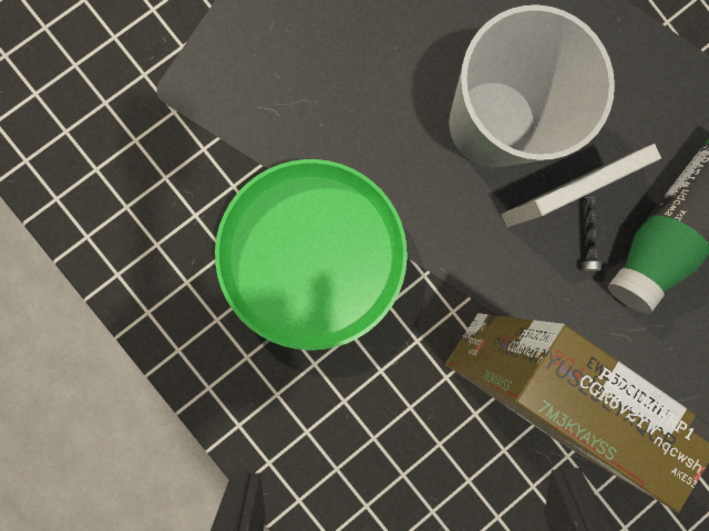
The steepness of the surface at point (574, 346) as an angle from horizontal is 0°.
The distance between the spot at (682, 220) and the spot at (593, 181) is 73 millimeters.
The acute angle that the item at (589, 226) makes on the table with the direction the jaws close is 90°.
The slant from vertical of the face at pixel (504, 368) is 0°.
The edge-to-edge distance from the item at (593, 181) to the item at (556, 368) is 61 millimeters.
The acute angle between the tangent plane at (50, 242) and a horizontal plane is 1°.
